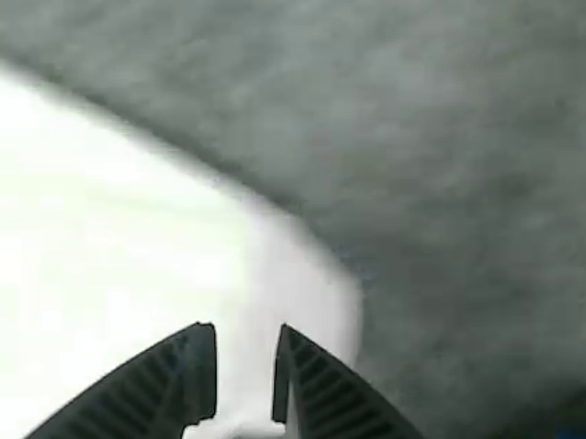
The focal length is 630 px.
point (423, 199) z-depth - 7.6 inches
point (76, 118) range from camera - 6.6 inches
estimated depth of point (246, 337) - 7.4 inches
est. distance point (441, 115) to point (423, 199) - 1.0 inches
